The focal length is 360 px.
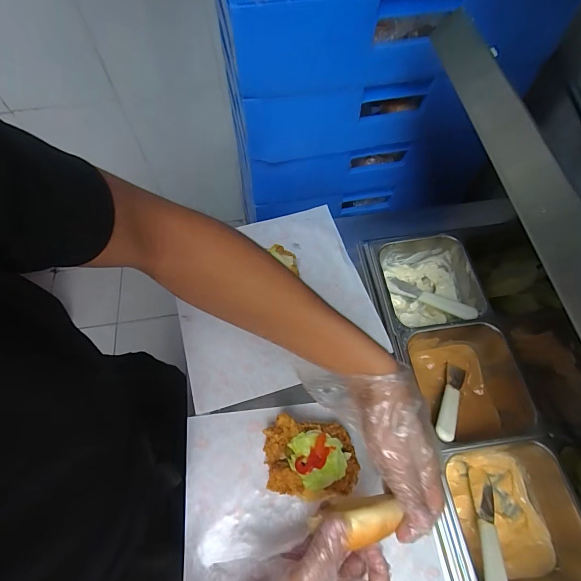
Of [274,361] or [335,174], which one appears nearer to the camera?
[274,361]

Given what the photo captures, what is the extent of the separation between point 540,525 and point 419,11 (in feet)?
2.282

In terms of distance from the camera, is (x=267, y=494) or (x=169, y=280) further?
(x=267, y=494)

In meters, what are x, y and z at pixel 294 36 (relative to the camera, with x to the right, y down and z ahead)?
(0.005, -0.356, 0.506)

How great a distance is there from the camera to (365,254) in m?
0.615

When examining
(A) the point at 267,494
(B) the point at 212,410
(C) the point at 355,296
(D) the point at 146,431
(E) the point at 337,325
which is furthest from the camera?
(C) the point at 355,296

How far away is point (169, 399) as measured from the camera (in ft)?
1.946

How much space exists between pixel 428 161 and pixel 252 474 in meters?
0.614

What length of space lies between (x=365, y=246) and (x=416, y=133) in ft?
0.735

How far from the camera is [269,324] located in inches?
12.57

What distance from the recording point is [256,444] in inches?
19.55

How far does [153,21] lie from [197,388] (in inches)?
34.68

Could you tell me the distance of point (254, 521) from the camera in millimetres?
451

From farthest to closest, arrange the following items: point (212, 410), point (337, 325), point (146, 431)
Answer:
point (212, 410) > point (146, 431) > point (337, 325)

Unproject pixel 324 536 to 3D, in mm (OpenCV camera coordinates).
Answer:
(29, 211, 309)

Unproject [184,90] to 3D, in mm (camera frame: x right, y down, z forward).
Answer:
(-297, -558, 1008)

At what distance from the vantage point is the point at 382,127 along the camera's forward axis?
619mm

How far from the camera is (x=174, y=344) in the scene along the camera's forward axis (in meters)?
1.448

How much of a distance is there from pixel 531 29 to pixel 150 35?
0.840 m

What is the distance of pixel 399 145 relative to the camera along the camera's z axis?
0.655 meters

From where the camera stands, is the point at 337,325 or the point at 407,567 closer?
the point at 337,325

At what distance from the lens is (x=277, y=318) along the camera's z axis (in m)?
0.312

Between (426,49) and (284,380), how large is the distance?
0.516 metres
